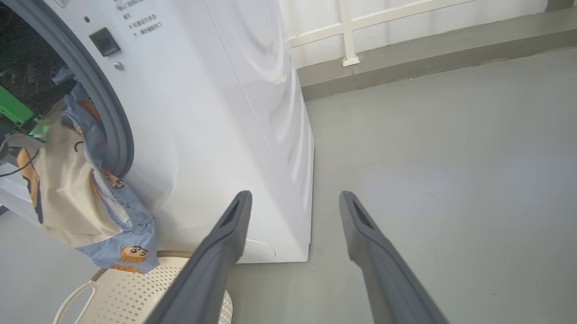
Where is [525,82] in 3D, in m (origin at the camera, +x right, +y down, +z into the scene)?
(0.700, -0.229, 0.619)

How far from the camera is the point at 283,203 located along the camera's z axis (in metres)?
0.330

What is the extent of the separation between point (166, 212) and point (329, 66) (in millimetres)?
799

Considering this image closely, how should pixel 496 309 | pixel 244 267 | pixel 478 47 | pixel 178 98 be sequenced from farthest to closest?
pixel 478 47
pixel 244 267
pixel 496 309
pixel 178 98

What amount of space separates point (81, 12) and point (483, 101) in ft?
2.796

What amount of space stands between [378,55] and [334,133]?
421 mm

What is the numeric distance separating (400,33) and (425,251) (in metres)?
0.850

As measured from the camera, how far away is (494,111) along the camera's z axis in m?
0.575

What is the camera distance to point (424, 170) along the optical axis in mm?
513

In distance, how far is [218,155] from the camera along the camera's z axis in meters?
0.250

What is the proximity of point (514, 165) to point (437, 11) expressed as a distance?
68.3 cm

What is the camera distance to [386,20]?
0.756 metres

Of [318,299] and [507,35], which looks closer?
[318,299]

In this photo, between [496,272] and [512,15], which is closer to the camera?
[496,272]

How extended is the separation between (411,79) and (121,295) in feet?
3.376

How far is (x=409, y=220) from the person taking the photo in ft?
1.447

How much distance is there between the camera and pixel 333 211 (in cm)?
50.9

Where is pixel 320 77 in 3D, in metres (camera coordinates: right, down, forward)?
(0.125, -0.317, 0.856)

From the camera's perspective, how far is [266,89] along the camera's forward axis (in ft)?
1.043

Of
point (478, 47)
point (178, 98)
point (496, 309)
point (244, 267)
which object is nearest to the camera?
point (178, 98)

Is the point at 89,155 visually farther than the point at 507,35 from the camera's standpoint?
No

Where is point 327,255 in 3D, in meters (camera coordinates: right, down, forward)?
(0.078, 0.192, 0.442)

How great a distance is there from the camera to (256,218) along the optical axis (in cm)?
32.7
